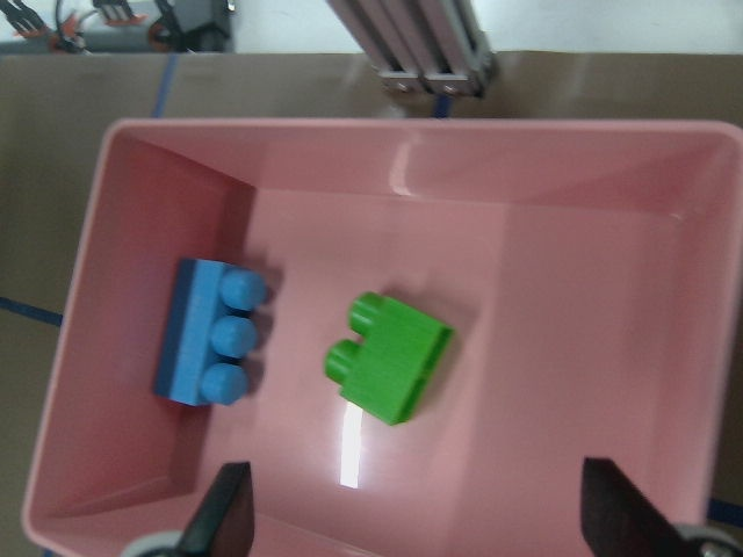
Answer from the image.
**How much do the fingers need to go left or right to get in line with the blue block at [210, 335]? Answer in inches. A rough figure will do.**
I'd say 5 inches to the left.

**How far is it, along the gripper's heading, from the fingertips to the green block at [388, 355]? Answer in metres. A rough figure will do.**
Around 0.14 metres to go.

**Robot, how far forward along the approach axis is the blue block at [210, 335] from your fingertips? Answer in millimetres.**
Something like 195 millimetres.

